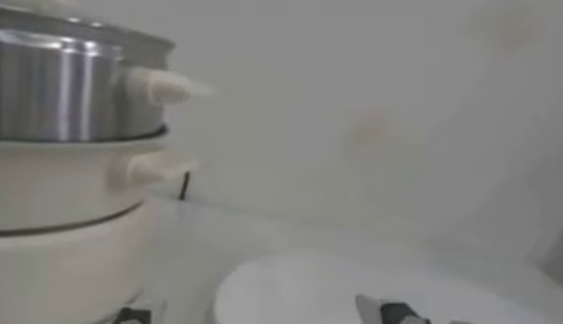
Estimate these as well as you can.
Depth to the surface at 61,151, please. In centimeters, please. 28.2
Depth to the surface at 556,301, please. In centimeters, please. 58.5
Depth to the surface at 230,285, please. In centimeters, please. 40.9
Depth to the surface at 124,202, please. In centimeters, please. 34.0
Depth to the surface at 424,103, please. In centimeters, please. 70.4
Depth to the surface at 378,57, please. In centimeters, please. 69.9
